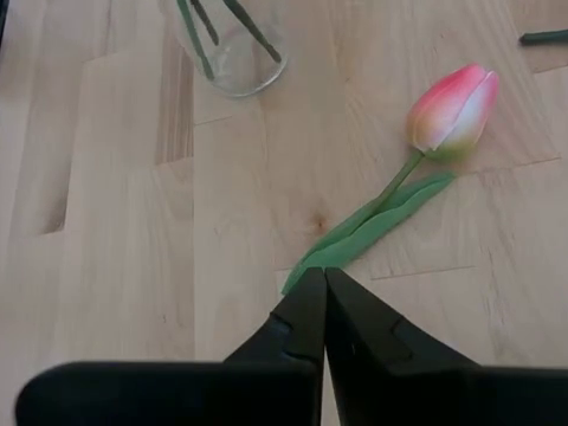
how far the pink bud at (453, 107) from pixel (550, 309)
Use cm. Return JSON.
Answer: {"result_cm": 9.2}
10 cm: is the pink bud at (453, 107) farther than that from the camera? Return JSON.
Answer: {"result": true}
Compare pixel (135, 296) with pixel (485, 269): which one is closer to the camera? Return JSON.
Answer: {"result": "pixel (485, 269)"}
I want to know how far pixel (225, 123) is from the camera. Use cm. Return JSON.
Answer: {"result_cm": 22.9}
